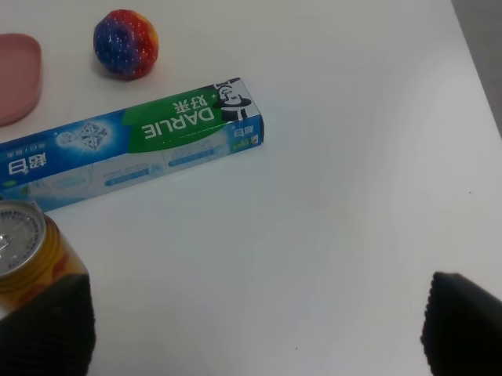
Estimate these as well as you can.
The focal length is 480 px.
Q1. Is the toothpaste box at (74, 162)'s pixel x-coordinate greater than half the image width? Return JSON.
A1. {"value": "no"}

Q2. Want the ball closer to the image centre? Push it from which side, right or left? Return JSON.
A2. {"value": "left"}

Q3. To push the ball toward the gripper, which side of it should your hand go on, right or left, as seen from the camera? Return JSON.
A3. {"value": "left"}

